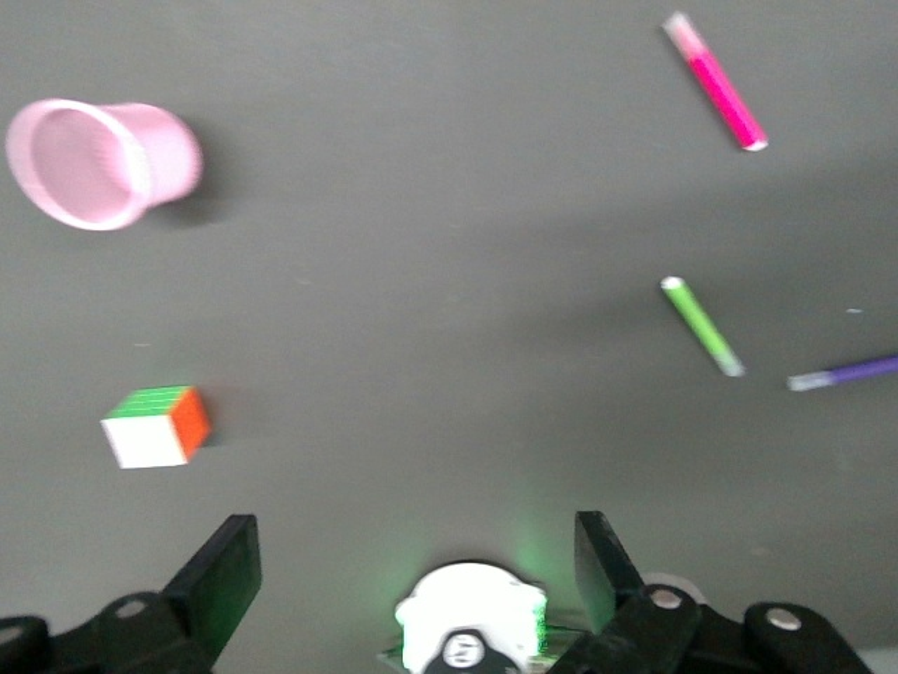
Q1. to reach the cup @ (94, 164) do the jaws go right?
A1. No

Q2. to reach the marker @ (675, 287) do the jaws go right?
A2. Yes

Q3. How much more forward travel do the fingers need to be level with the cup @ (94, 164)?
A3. Estimated 29.5 cm.

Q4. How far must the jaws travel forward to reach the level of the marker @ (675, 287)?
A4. Around 36.1 cm forward.

